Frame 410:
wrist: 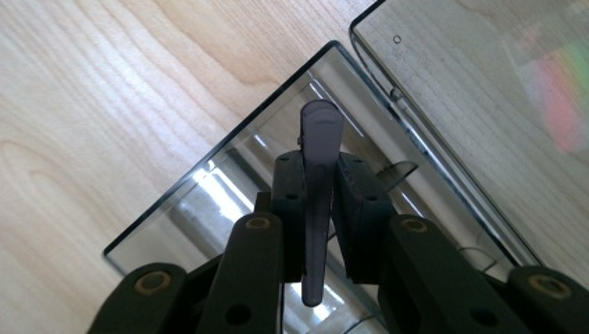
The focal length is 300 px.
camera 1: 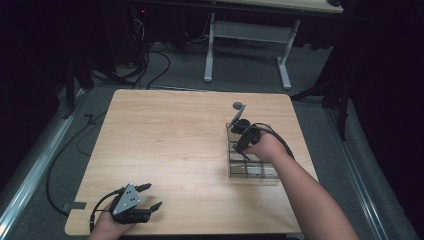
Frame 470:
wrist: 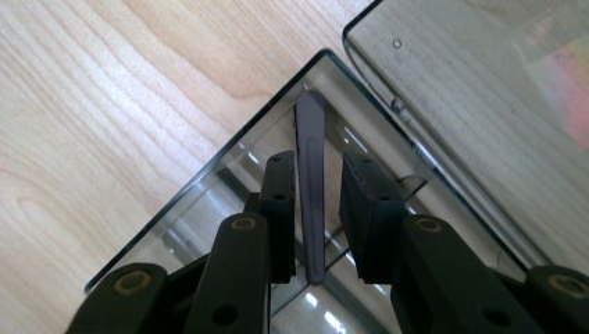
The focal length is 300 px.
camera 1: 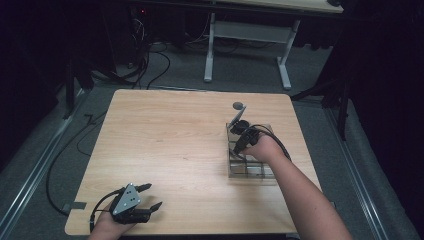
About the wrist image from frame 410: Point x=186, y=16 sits 5.7 in from the camera.
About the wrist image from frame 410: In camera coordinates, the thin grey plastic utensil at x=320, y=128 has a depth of 3.5 in.
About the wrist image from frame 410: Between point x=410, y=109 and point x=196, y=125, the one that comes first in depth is point x=410, y=109.
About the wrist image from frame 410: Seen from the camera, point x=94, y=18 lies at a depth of 5.8 in.
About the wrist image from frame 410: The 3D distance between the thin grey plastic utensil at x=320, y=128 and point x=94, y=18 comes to 5.3 in.
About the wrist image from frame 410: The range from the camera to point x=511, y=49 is 5.7 in.
